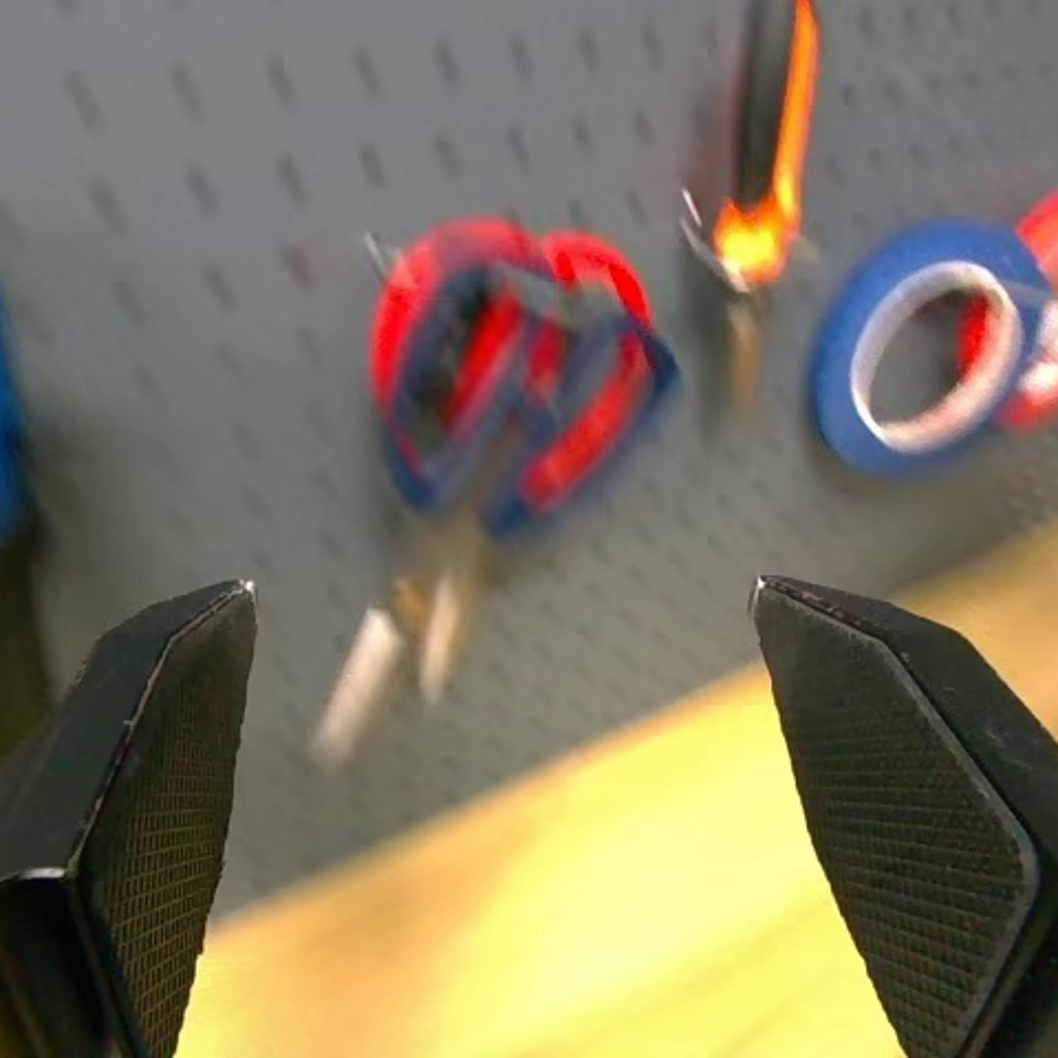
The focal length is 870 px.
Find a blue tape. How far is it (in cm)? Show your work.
Position in the image: (937, 258)
Endpoints: (846, 462), (1003, 228)
Size in the image = sqrt((1003 - 846)^2 + (462 - 228)^2) = 282 px
Physical size: about 11.6 cm
Distance = focal length * physical size / size in the image = 870 * 11.6 / 282 = 35.8 cm
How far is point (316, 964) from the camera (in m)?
0.35
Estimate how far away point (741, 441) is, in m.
0.38
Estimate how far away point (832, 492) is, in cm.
42.3
